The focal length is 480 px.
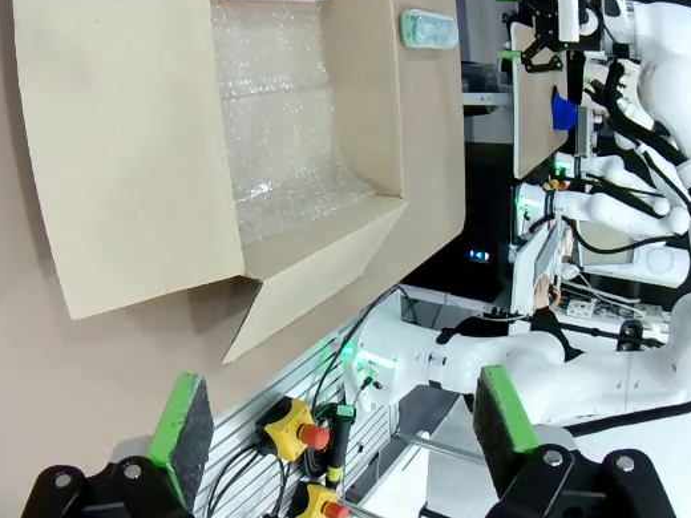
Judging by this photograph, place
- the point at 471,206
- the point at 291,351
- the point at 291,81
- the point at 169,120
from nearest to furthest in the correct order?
the point at 169,120 → the point at 291,81 → the point at 291,351 → the point at 471,206

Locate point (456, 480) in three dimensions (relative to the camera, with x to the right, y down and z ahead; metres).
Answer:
(0.805, 1.597, 3.186)

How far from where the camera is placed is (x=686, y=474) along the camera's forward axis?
2715mm

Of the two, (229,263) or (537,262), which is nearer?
(229,263)

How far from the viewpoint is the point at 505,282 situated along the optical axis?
7.566 feet

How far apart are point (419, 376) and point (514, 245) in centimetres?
122.2

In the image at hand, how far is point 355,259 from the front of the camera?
524mm

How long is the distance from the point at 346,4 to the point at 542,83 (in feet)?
5.984

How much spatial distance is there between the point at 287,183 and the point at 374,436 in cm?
81.5

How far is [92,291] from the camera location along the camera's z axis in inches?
11.46

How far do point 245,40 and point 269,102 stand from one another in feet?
0.227

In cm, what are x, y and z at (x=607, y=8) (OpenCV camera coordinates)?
(35.7, -33.5, 52.5)

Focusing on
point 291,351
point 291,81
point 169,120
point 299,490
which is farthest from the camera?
point 299,490

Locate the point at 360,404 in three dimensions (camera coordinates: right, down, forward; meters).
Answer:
(0.033, 0.305, 0.982)

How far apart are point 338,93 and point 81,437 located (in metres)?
0.447

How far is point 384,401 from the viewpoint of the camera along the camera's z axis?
1.011m

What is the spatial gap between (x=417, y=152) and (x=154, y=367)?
1.753 feet

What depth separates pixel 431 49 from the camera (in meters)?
0.762

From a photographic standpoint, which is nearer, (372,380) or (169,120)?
(169,120)

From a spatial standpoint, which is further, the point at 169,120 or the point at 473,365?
the point at 473,365

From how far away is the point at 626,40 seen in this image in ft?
1.795

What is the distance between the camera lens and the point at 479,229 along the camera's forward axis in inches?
81.46

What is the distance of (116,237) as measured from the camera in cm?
29.1
